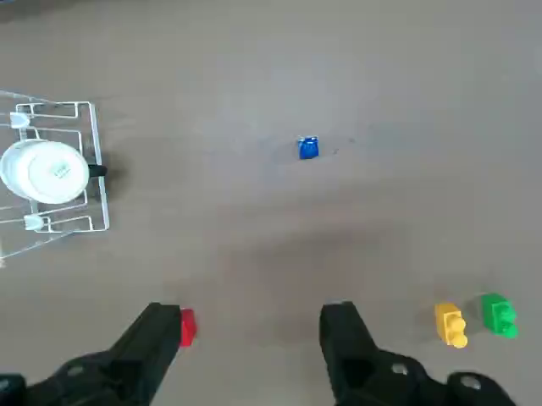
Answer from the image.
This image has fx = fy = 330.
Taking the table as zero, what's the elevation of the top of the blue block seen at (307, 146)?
about 4.8 cm
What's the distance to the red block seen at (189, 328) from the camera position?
about 59.7 cm
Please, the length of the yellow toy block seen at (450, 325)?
about 7.3 cm
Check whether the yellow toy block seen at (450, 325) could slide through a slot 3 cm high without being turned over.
no
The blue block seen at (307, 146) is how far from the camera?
about 52.7 cm
